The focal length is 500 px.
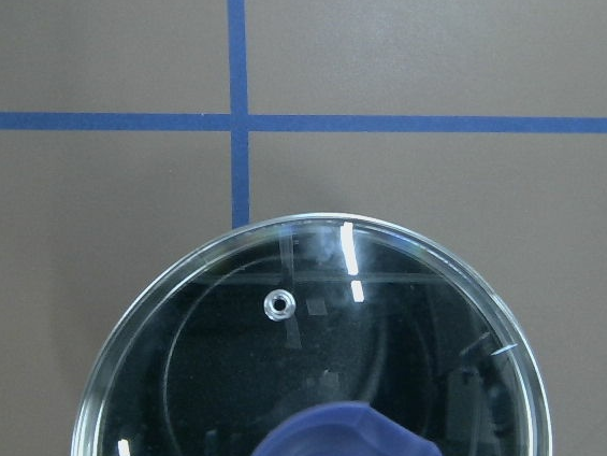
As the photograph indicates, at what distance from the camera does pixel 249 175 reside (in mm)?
292

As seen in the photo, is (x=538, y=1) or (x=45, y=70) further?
(x=538, y=1)

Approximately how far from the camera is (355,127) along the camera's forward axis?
299 mm

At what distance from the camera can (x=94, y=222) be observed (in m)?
0.282

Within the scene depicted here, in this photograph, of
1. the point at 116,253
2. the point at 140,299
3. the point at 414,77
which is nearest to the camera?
the point at 140,299

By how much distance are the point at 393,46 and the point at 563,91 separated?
11.2cm

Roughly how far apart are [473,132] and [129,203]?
8.25 inches

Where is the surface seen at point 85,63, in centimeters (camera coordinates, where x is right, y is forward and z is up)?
(-12.5, 28.6, 9.4)

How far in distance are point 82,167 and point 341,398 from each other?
0.189m

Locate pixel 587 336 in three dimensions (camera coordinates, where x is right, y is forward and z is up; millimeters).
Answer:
(174, 306, -66)

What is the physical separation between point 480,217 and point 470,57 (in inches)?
3.94

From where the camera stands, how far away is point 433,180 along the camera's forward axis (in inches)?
11.88

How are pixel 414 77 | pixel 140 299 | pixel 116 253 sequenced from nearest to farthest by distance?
1. pixel 140 299
2. pixel 116 253
3. pixel 414 77

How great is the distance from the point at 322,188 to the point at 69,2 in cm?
18.2

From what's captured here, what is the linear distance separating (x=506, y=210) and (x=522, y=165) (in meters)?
0.030

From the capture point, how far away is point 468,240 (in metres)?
0.302

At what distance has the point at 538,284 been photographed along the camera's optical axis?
11.99 inches

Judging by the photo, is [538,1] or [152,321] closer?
[152,321]

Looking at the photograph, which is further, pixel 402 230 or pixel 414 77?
pixel 414 77

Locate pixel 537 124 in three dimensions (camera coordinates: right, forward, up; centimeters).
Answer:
(14.7, 31.0, 6.5)

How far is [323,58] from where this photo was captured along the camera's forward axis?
299mm

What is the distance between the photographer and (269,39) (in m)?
0.297

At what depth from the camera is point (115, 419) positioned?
0.227 m
